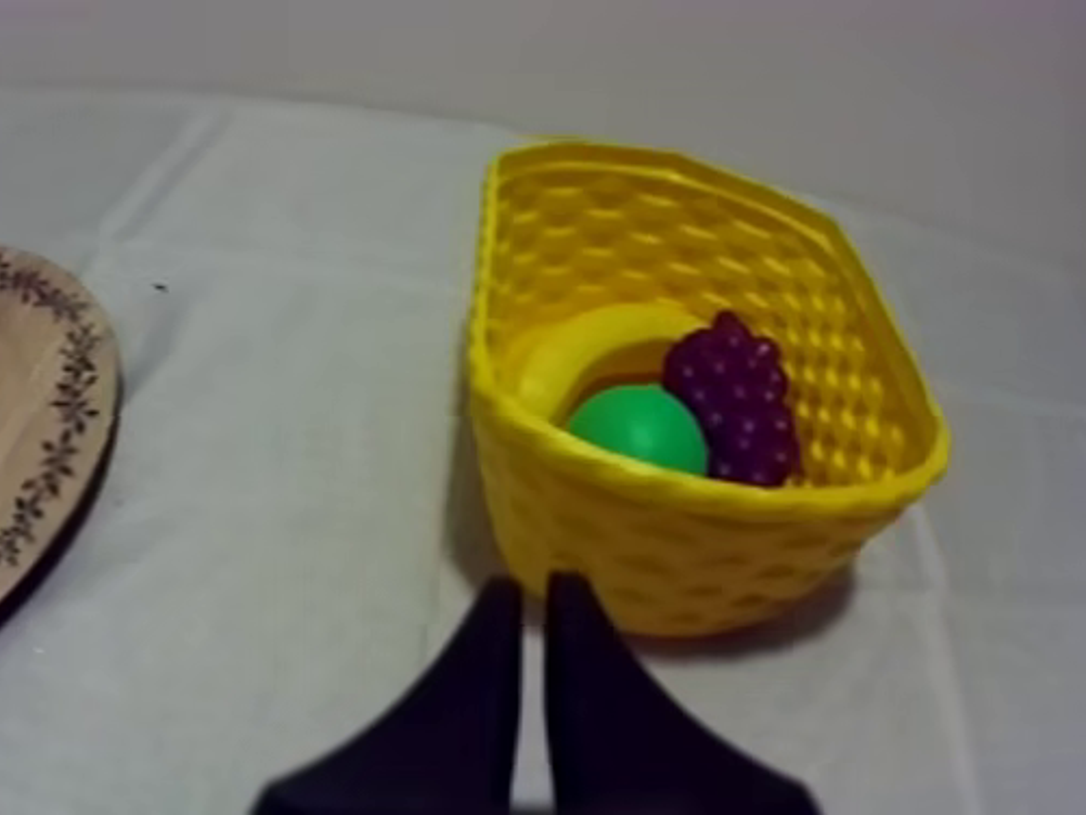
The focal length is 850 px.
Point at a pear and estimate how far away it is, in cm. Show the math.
Location: (636, 428)
Opposite edges: (584, 402), (704, 440)
Apparent size = sqrt((704 - 584)^2 + (440 - 402)^2) = 126 px
Actual size: about 5.2 cm
Depth = focal length * actual size / apparent size = 850 * 5.2 / 126 = 35.1 cm
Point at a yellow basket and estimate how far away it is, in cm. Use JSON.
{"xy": [683, 542], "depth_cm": 25.6}
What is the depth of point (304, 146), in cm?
55.1
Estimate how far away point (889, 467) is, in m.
0.32
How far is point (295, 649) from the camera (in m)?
0.29
